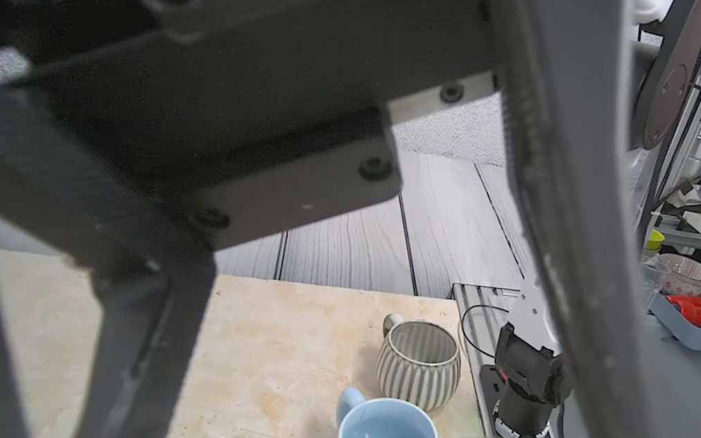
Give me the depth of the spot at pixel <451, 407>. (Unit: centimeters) 53.3 cm
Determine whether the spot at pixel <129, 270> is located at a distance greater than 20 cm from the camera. nope
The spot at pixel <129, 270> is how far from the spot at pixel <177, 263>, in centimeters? 0.9 cm
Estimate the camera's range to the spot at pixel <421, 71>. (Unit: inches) 3.9 in
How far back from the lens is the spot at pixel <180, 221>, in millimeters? 111 mm
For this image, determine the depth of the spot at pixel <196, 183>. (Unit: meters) 0.108 m
